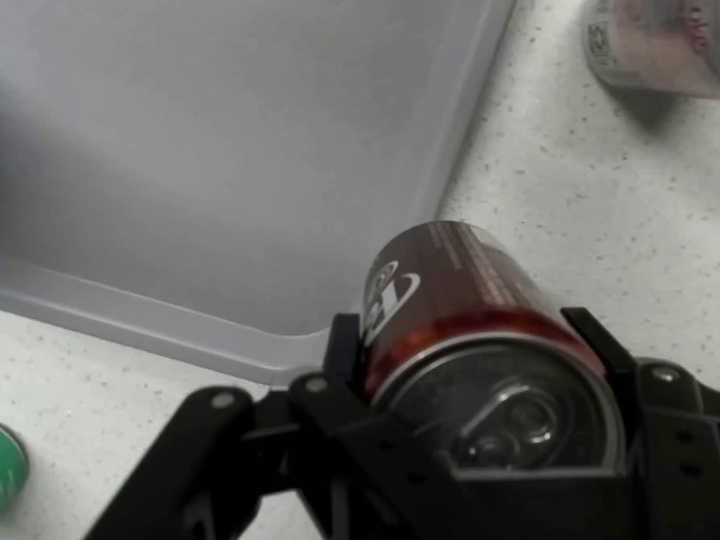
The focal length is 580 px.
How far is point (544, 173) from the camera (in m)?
0.26
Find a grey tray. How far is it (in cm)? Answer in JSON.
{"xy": [164, 194], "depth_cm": 27.1}
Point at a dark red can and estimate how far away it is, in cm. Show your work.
Location: (484, 372)
Opposite edges: (365, 347), (585, 344)
Apparent size = √((585 − 365)² + (347 − 344)²) = 220 px
Actual size ≈ 5.2 cm
Depth = focal length × actual size / apparent size = 580 × 5.2 / 220 = 13.7 cm
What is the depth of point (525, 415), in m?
0.13
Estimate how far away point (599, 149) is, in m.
0.26
